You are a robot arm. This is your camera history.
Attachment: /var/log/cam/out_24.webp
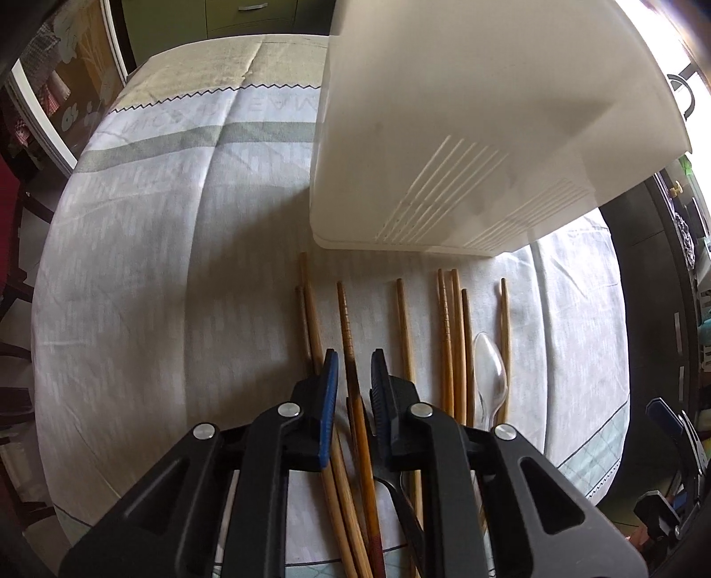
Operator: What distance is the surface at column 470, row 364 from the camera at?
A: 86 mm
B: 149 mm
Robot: B
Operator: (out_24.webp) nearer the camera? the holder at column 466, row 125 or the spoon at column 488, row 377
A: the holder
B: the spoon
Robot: A
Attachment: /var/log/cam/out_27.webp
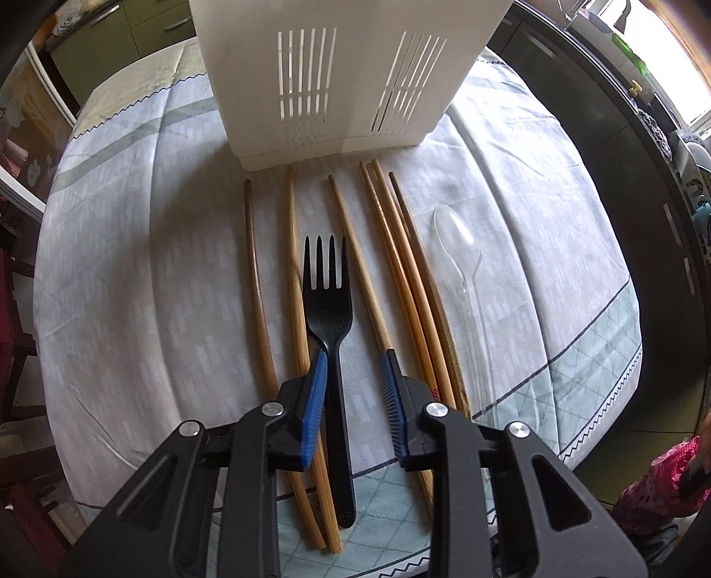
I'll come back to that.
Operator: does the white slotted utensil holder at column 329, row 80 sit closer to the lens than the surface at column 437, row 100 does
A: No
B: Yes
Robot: B
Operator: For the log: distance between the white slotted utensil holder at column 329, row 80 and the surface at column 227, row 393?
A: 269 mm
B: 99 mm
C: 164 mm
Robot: C
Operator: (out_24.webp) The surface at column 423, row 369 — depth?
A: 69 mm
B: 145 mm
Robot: B
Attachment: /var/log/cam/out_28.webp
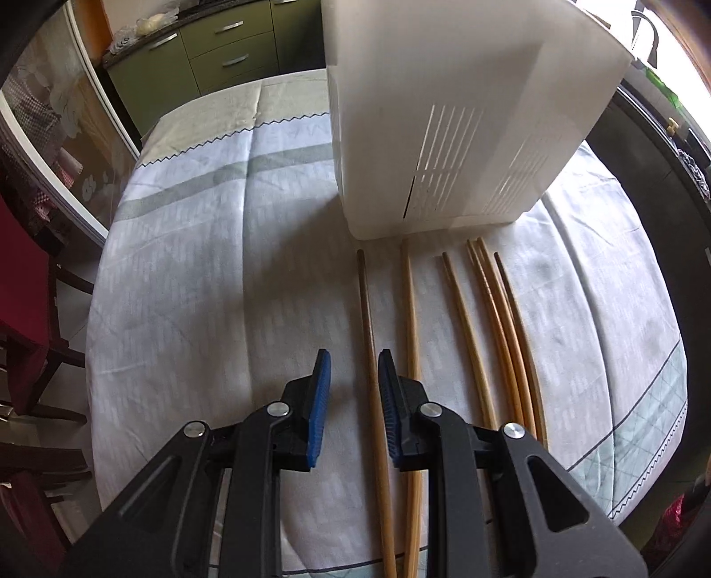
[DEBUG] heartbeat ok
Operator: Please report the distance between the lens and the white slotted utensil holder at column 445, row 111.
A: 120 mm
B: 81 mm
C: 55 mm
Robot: B
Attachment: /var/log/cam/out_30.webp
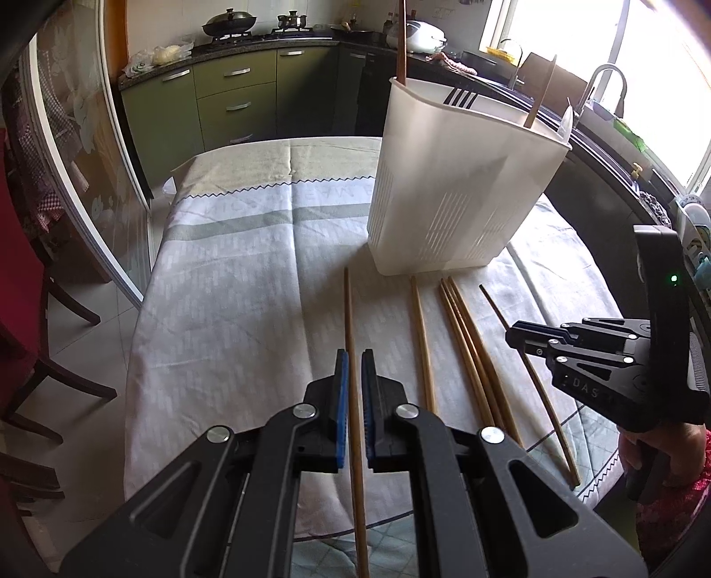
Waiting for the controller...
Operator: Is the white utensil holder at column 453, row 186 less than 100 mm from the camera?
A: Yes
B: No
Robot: B
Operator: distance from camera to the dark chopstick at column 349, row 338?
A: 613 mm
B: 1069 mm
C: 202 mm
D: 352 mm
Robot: C
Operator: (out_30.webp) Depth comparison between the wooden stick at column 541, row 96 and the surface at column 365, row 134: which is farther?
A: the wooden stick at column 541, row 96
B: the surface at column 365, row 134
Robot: B
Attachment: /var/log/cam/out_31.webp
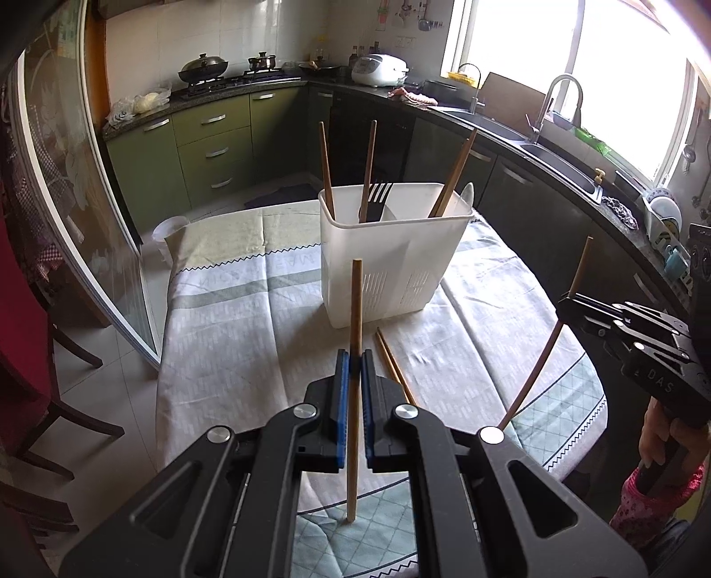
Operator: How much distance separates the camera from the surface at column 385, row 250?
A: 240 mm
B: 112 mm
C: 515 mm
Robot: A
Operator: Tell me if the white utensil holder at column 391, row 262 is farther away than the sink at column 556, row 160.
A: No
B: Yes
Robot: A
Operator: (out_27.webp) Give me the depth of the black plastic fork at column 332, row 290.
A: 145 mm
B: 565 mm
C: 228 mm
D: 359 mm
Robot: A
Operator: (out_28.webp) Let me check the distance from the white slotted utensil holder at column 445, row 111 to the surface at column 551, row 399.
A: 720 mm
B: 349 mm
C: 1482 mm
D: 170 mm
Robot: D
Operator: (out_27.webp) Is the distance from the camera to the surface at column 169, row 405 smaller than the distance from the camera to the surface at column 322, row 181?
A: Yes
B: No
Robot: A
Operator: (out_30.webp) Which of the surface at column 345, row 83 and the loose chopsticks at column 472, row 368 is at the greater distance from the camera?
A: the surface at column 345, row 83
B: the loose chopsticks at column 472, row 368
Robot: A
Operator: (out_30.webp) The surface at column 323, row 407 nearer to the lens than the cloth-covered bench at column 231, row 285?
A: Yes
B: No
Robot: A
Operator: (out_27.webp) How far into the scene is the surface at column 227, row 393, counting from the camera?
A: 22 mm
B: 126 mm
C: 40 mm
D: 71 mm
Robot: B
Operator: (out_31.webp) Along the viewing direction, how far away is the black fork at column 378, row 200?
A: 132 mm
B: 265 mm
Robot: B
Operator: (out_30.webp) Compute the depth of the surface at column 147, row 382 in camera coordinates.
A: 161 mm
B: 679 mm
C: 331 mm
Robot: A
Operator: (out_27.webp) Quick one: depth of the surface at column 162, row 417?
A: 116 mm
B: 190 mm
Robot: A
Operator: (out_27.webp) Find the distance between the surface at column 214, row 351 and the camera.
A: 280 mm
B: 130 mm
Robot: B
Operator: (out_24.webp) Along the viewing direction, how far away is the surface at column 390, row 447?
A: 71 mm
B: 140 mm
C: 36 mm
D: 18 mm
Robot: A
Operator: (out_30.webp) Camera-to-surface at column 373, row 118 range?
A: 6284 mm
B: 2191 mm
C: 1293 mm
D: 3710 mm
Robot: C
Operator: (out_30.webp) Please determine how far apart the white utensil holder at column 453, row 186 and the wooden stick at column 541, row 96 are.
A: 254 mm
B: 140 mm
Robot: B
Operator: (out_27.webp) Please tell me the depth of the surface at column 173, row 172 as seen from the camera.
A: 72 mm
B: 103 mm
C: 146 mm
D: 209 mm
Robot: C
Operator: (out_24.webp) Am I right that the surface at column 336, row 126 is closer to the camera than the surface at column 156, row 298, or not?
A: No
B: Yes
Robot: B
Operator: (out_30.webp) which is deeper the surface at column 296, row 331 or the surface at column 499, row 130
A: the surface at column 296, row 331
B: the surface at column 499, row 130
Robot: A
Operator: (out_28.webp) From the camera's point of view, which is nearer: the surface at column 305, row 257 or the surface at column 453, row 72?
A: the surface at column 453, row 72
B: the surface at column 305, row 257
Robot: A
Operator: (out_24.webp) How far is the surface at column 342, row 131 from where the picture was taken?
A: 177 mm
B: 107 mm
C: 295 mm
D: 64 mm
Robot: D
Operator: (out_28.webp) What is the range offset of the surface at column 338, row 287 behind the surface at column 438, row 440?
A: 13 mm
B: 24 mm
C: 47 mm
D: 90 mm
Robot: D
